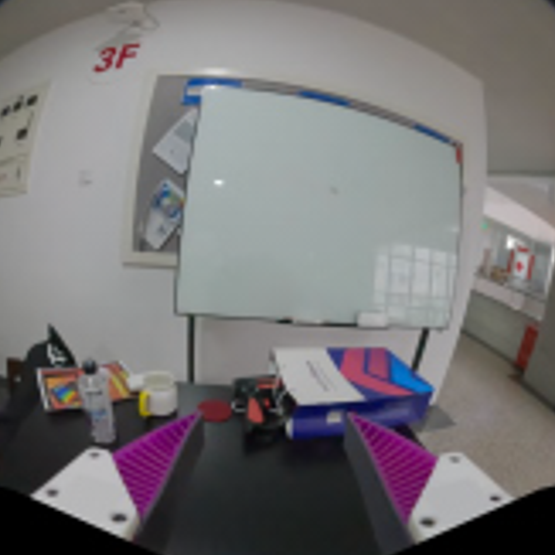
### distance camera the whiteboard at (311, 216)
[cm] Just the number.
108.1

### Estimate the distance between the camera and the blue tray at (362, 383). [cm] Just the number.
72.5

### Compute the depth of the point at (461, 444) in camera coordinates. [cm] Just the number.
160.1

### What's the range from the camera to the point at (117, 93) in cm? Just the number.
118.3

